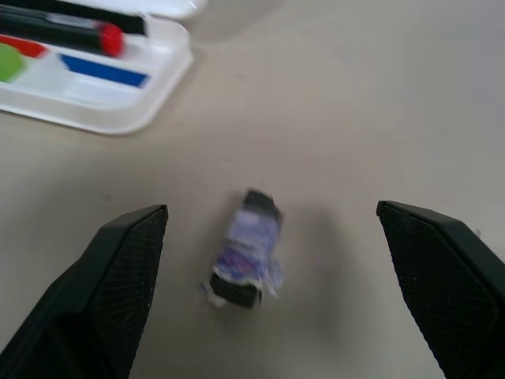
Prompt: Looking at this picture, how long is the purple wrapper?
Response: 4.1cm

